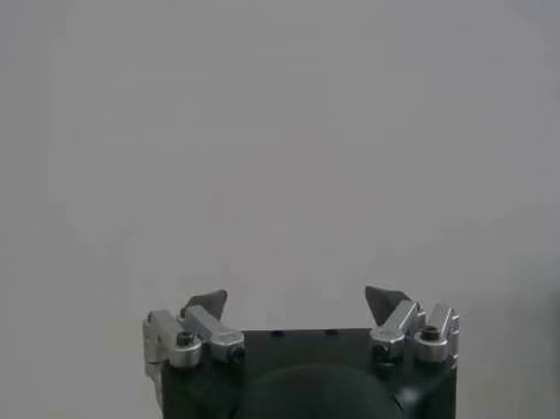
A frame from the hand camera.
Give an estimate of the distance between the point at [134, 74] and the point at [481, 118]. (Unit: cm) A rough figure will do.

I get 50 cm.

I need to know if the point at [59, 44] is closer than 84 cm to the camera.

yes

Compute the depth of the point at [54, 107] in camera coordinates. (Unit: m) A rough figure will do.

Somewhere near 0.46 m.

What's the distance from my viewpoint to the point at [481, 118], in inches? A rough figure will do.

Around 22 in.

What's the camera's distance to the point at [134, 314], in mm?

The point at [134, 314] sits about 442 mm away.

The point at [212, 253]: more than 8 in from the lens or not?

yes

